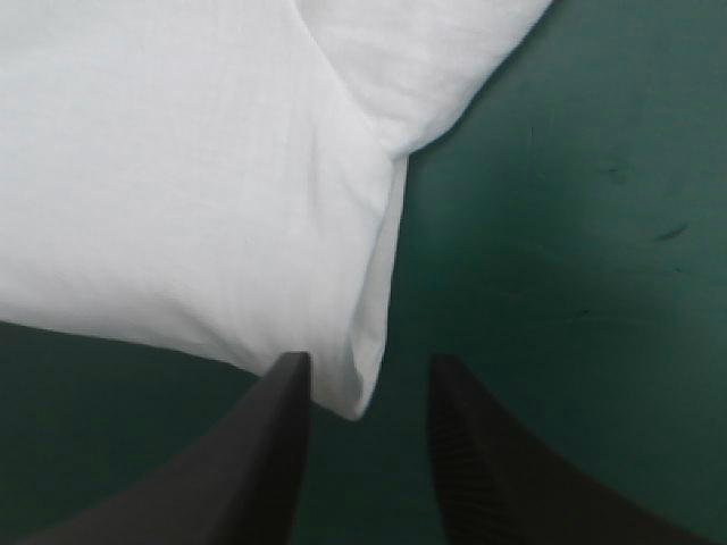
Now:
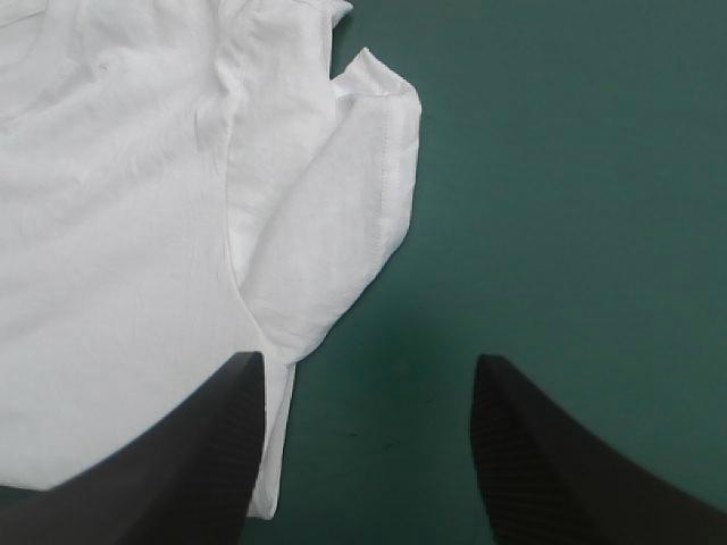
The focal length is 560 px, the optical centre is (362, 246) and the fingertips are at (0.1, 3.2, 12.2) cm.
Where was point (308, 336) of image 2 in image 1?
[433, 98]
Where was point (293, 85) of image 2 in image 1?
out of view
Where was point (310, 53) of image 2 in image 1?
out of view
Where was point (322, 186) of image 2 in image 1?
out of view
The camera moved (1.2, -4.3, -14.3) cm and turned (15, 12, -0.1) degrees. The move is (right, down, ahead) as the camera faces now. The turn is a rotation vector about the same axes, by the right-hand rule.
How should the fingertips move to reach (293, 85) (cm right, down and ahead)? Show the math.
Match in image 1: out of view, so can't triangulate
Depth ≈ 30.1 cm
Right of the camera = (x - centre x) * depth / focal length = (293 - 362) * 30.1 / 560 = -3.7 cm
Down from the camera = (y - centre y) * depth / focal length = (85 - 246) * 30.1 / 560 = -8.7 cm
From the fingertips = (right, down, depth) - fingertips = (-3.7, -8.7, 30.1) - (0.1, 3.2, 12.2) = (-3.8, -11.9, 17.9) cm
Is that point where the fingertips would close? no
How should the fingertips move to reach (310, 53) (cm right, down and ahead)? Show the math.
Match in image 1: out of view, so can't triangulate
Depth ≈ 30.0 cm
Right of the camera ≈ -2.7 cm
Down from the camera ≈ -10.2 cm
From the fingertips = (right, down, depth) - fingertips = (-2.7, -10.2, 30.0) - (0.1, 3.2, 12.2) = (-2.8, -13.4, 17.8) cm
Is that point where the fingertips would close? no
